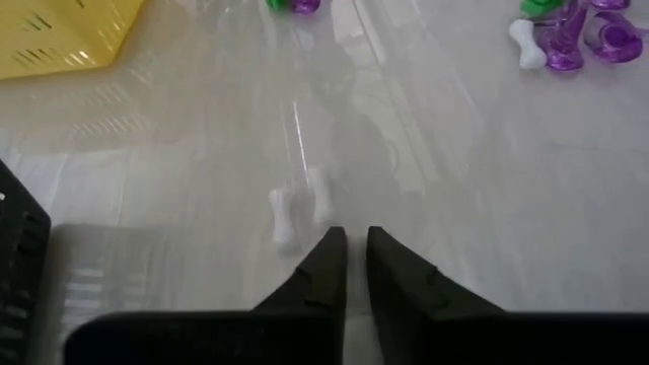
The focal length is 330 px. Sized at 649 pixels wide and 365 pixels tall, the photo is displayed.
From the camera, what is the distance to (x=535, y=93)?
4.97 inches

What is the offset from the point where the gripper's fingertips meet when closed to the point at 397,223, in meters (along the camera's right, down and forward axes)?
(0.014, -0.006, 0.004)

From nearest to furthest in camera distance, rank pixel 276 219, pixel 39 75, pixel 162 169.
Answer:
pixel 276 219 → pixel 162 169 → pixel 39 75

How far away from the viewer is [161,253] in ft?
0.413

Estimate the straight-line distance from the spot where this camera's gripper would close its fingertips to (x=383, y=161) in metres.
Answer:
0.034

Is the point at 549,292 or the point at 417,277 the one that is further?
the point at 549,292

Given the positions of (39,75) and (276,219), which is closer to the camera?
(276,219)

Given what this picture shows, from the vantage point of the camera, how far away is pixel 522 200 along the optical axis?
0.356ft

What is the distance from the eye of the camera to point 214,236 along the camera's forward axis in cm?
12.5

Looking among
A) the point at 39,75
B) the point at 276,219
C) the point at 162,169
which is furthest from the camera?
the point at 39,75

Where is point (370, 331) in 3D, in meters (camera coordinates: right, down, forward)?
(0.013, 0.044, 0.099)

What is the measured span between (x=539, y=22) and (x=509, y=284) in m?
0.112

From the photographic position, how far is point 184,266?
4.80 inches

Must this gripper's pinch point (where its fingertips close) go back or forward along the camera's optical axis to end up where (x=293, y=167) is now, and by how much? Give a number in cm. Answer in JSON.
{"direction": "forward", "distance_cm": 2.3}

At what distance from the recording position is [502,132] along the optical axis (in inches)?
4.79

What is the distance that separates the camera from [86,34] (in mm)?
172

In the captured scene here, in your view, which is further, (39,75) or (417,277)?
(39,75)

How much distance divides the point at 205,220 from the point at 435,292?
0.095 m

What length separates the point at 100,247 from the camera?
13.3 centimetres

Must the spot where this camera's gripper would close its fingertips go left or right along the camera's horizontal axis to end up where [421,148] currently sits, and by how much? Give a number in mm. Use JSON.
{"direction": "right", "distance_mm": 26}

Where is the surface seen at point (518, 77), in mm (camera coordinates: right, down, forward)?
(77, -44, 132)

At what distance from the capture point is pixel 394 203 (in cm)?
11.7

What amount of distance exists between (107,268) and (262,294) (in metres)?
0.066

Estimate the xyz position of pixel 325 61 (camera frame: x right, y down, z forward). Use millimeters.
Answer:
(-1, -60, 158)

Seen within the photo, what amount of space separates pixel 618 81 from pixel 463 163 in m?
0.067

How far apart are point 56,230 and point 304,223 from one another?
0.368 ft

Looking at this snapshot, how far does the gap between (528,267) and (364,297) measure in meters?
0.051
